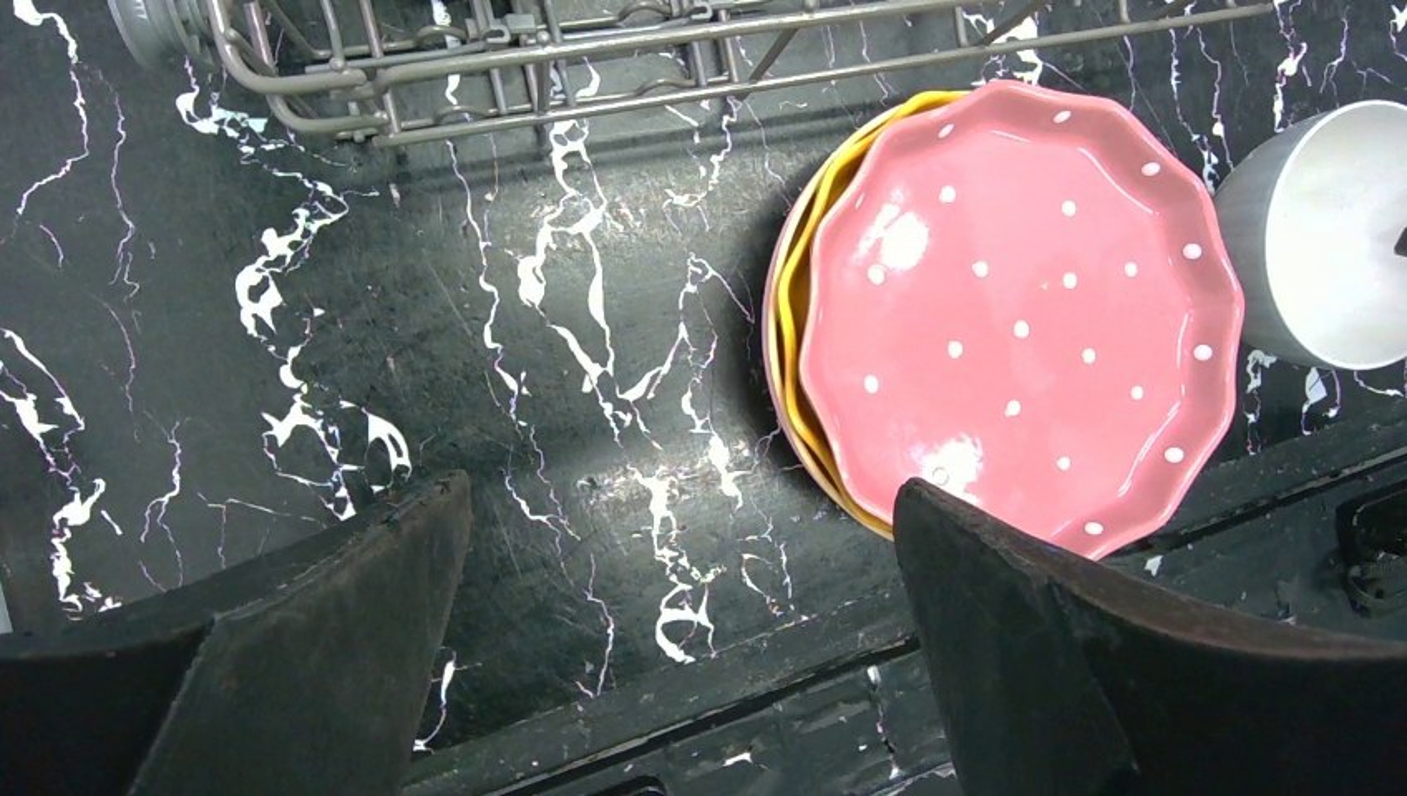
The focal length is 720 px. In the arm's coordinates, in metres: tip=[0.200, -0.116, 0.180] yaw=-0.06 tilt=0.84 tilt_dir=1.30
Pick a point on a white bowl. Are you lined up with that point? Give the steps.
White bowl: at (1311, 198)
Going straight down, the gripper lands at: (598, 423)
Offset right in the picture: about 0.301 m
Offset up in the picture: about 0.097 m
Picture right, in the arm's axes = (cos(yaw), sin(yaw)) = (cos(-0.06), sin(-0.06)) = (0.998, -0.060)
Picture up, in the arm's axes = (-sin(yaw), cos(yaw)) = (0.060, 0.998)
Move = offset right * picture right + offset up * picture up = 0.301 * (0.998, -0.060) + 0.097 * (0.060, 0.998) = (0.306, 0.079) m
Target = tip + move = (0.200, -0.116) + (0.306, 0.079) = (0.506, -0.037) m
Distance to move = sqrt(0.306^2 + 0.079^2) = 0.316 m
Lined up (within 0.02 m)? 0.316 >= 0.02, so no
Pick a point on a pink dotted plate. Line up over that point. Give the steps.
Pink dotted plate: at (1022, 324)
Going straight down, the gripper lands at: (598, 423)
Offset right in the picture: about 0.171 m
Offset up in the picture: about 0.042 m
Picture right, in the arm's axes = (cos(yaw), sin(yaw)) = (cos(-0.06), sin(-0.06)) = (0.998, -0.060)
Picture up, in the arm's axes = (-sin(yaw), cos(yaw)) = (0.060, 0.998)
Move = offset right * picture right + offset up * picture up = 0.171 * (0.998, -0.060) + 0.042 * (0.060, 0.998) = (0.173, 0.032) m
Target = tip + move = (0.200, -0.116) + (0.173, 0.032) = (0.373, -0.084) m
Distance to move = sqrt(0.173^2 + 0.032^2) = 0.176 m
Already lined up (within 0.02 m)? 0.176 >= 0.02, so no
